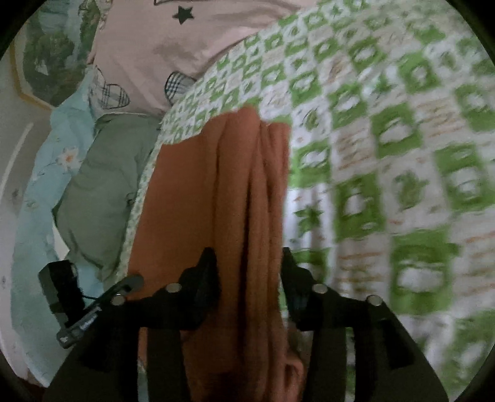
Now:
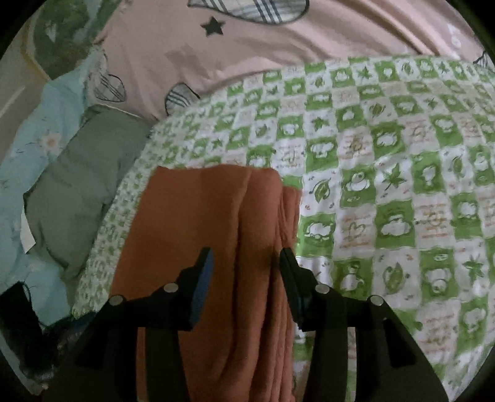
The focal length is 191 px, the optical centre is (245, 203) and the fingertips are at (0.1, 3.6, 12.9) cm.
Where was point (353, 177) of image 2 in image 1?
[340, 98]
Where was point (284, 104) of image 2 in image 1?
[266, 59]
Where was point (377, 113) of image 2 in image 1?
[351, 36]
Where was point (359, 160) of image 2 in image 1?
[342, 81]
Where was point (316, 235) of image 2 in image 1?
[312, 163]
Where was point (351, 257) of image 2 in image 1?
[353, 175]
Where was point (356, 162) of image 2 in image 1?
[340, 83]
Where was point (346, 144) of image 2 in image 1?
[326, 71]
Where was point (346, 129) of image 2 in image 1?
[324, 59]
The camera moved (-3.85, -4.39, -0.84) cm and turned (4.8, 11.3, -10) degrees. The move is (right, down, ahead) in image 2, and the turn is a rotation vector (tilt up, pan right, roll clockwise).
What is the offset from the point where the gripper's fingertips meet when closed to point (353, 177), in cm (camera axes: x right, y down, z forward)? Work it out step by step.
Same point in image 1: (340, 98)
Lens distortion: too large to triangulate
Depth by eye: about 17.1 cm
Right of the camera: about 11.0 cm
Down from the camera: about -2.7 cm
Offset = (right, down, depth) - fingertips = (11.0, -2.7, 17.1) - (0.1, 3.6, 12.9) = (10.9, -6.3, 4.2) cm
Between the fingers? no
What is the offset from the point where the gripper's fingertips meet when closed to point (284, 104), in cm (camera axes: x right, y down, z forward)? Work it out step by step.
Same point in image 1: (266, 59)
Lens distortion: too large to triangulate
Depth by eye: about 25.7 cm
Right of the camera: about 5.9 cm
Down from the camera: about -15.1 cm
Offset = (right, down, depth) - fingertips = (5.9, -15.1, 25.7) - (0.1, 3.6, 12.9) = (5.8, -18.7, 12.8) cm
Between the fingers? no
